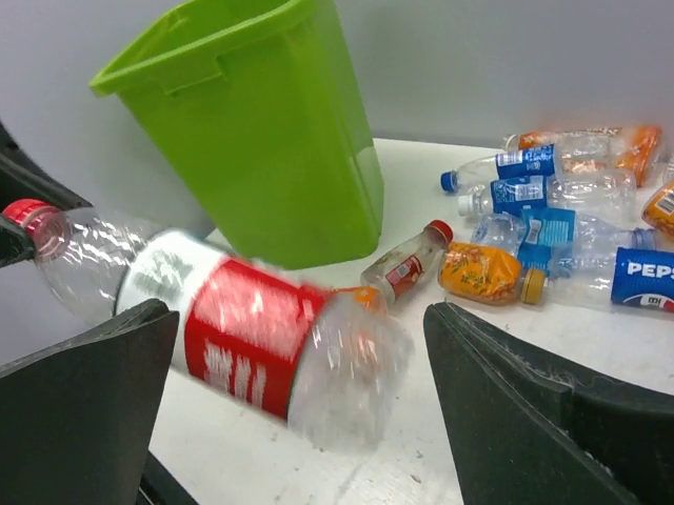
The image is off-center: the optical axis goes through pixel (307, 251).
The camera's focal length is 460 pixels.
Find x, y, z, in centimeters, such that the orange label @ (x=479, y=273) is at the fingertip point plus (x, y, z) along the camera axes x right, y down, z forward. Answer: (20.8, 0.7, 39.5)
